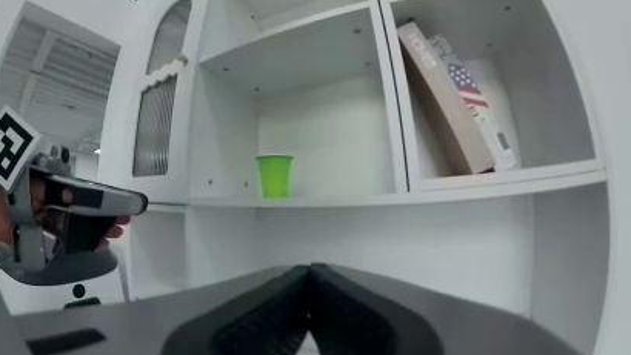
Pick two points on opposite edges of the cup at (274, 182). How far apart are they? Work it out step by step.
True span ≈ 8.3 cm
Opposite edges: (274, 154), (274, 199)
Span in pixels = 199 − 154 = 45 px
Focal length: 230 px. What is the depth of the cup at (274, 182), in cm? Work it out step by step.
Distance from the camera = focal length × true span ÷ span in pixels = 230 × 8.3 ÷ 45 = 42.4 cm
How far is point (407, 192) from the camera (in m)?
0.284
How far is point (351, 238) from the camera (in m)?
0.525
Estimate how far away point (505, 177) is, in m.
0.241
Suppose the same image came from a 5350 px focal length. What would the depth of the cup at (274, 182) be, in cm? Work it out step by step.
Distance from the camera = focal length × true span ÷ span in pixels = 5350 × 8.3 ÷ 45 = 986.8 cm
